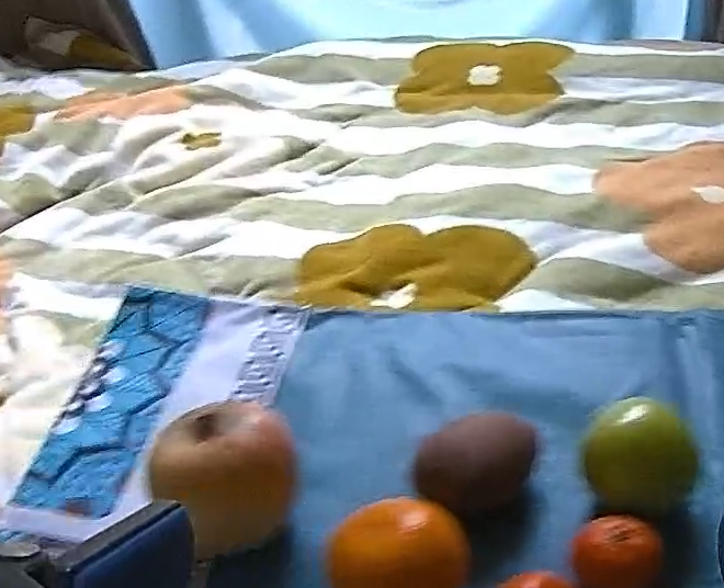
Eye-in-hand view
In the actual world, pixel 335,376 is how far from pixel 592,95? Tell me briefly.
~33.9 inches
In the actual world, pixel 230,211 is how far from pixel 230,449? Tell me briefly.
~29.1 inches
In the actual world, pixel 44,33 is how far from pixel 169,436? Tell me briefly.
~64.6 inches
